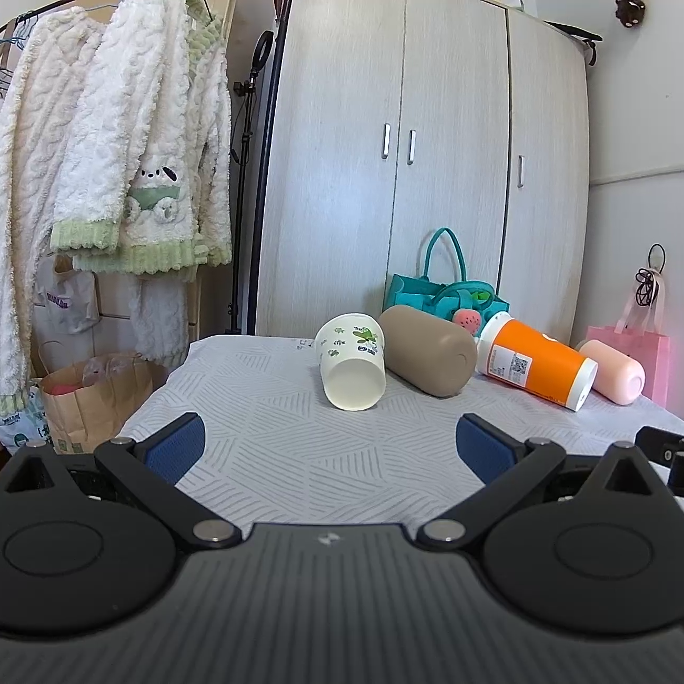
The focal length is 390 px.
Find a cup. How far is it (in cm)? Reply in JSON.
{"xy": [349, 343], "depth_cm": 34.0}
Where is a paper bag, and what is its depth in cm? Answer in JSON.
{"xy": [86, 416], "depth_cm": 78.3}
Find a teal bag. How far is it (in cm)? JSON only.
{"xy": [440, 300], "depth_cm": 85.3}
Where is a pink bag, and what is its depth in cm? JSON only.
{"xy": [638, 340], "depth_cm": 77.4}
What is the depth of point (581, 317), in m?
1.14
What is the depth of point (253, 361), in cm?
42.1
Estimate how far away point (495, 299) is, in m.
0.87
